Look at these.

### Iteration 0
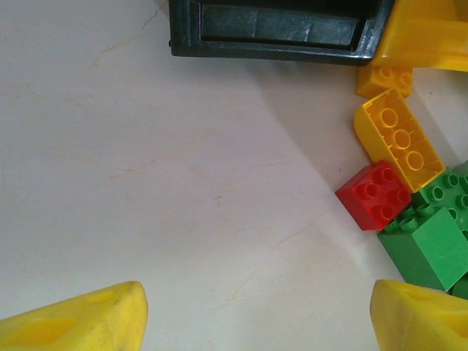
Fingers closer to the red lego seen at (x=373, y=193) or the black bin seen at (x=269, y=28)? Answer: red lego

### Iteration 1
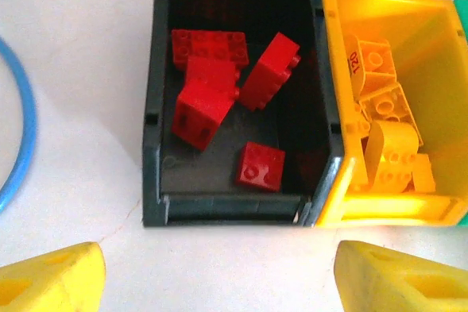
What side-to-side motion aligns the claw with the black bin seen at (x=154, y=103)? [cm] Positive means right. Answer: -3.6
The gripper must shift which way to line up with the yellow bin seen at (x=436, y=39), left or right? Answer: right
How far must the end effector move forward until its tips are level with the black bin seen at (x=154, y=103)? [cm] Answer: 9.9
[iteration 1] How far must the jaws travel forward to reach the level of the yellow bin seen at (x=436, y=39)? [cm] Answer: 20.0
